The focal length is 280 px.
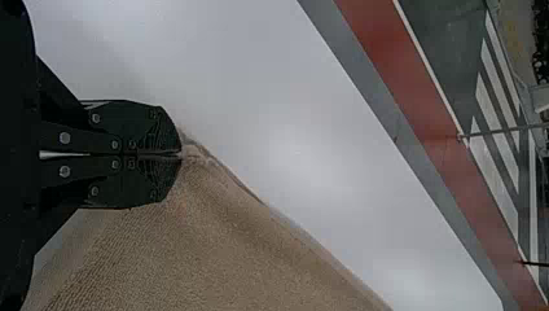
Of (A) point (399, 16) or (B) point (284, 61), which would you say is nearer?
(B) point (284, 61)

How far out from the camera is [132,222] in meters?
0.199

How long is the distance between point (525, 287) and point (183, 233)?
6018 mm

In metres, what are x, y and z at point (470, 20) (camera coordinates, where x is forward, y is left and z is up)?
(4.194, -2.963, 2.032)

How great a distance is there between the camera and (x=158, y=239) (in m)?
0.208

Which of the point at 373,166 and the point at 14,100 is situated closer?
the point at 14,100

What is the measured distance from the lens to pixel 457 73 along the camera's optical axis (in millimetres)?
3470

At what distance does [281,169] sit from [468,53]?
4670 mm

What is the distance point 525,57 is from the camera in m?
6.304

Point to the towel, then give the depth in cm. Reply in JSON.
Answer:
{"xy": [212, 240], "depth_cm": 23.5}

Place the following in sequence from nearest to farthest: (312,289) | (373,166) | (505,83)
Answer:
1. (312,289)
2. (373,166)
3. (505,83)

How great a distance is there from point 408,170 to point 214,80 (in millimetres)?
392

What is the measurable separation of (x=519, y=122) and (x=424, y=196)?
6.638 meters

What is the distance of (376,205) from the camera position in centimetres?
42.1

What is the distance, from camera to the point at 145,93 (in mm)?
227

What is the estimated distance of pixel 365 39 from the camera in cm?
209.4

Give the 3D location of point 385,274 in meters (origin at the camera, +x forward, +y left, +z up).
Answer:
(0.415, -0.165, -0.178)

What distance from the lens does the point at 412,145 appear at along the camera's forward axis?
2394 mm
